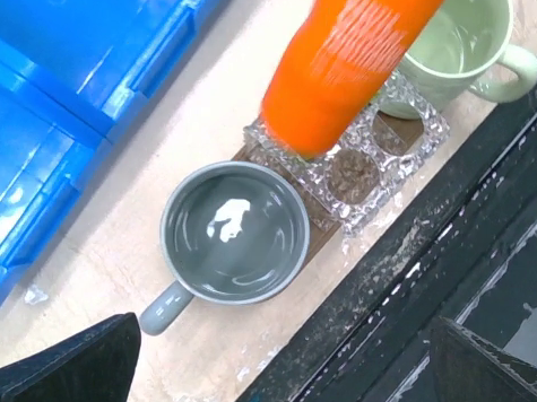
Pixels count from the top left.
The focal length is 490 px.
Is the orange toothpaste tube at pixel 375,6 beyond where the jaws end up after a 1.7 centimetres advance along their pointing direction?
Yes

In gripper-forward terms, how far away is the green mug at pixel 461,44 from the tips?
30.7 centimetres

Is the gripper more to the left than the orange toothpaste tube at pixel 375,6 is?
Yes

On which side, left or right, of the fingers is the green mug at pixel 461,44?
Right

